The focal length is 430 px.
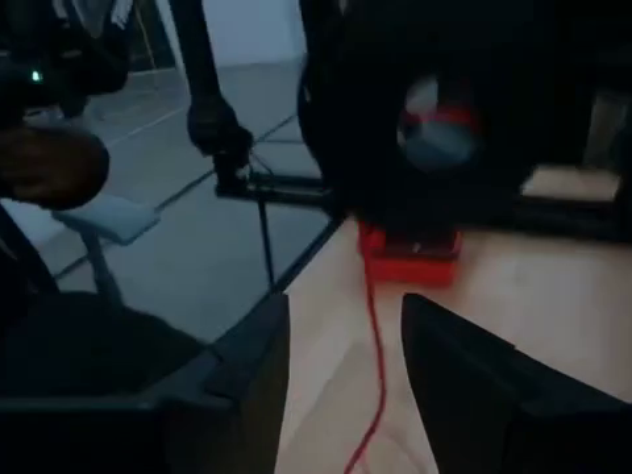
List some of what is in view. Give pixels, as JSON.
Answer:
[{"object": "cord", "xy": [381, 369]}]

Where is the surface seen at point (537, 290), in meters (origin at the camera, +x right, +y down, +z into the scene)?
(0.234, 0.056, 0.454)

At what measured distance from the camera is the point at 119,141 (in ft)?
13.12

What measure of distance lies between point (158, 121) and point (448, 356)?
4.74 meters

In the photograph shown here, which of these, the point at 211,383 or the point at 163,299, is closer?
the point at 211,383

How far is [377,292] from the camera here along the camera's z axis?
1.632ft

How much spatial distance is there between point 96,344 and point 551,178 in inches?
28.87

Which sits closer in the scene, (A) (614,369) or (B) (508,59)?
(B) (508,59)

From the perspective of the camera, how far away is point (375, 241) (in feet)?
1.75

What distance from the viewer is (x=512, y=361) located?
0.07 meters

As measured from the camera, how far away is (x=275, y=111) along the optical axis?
3.90 meters

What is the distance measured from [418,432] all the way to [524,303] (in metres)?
0.18

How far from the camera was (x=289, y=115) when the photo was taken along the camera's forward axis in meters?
3.71

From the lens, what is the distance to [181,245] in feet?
7.13

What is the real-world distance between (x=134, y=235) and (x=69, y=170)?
0.27 m

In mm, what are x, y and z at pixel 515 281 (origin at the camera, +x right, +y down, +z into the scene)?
(218, 48, 472)

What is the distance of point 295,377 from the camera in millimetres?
419

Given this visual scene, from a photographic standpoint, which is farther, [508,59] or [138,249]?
[138,249]
